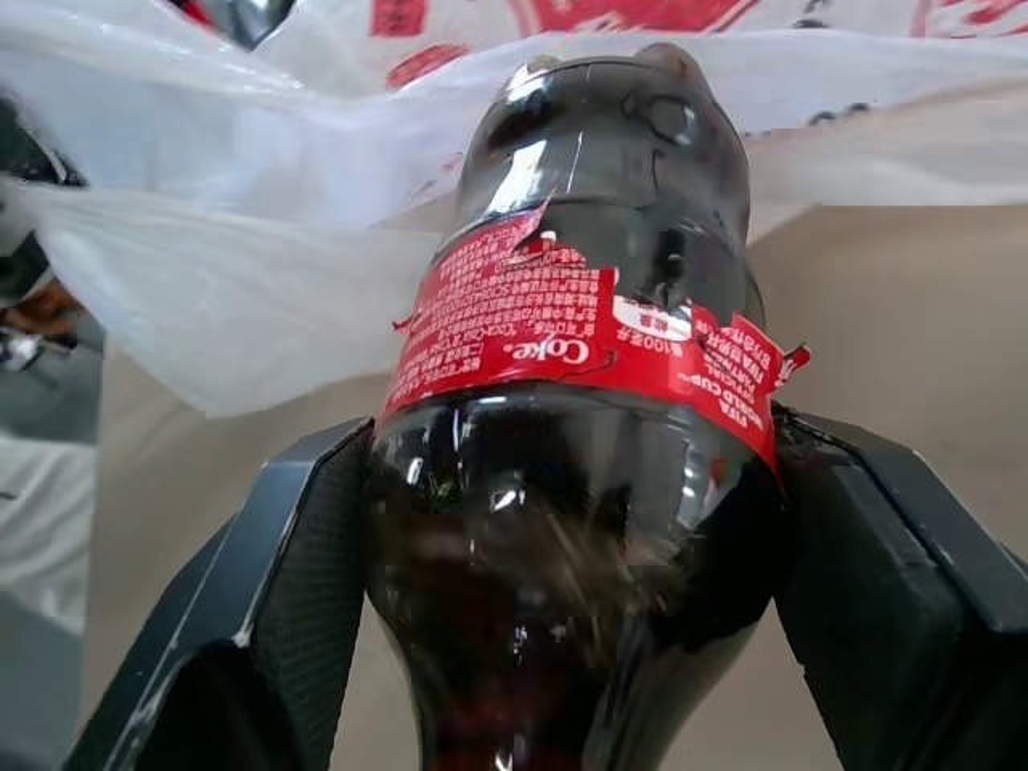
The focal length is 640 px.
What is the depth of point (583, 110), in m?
0.10
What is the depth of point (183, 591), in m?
0.06
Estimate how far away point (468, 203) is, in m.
0.10
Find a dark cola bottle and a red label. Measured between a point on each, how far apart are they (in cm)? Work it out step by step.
Dark cola bottle: pixel (580, 529), depth ≈ 6.7 cm
Red label: pixel (508, 309), depth ≈ 7.8 cm
Difference in the image plane ≈ 2.6 cm
Depth difference = 7.8 - 6.7 = 1.1 cm
Straight-line distance = sqrt(difference in the image plane^2 + depth difference^2) = sqrt(2.6^2 + 1.1^2) = 2.8 cm
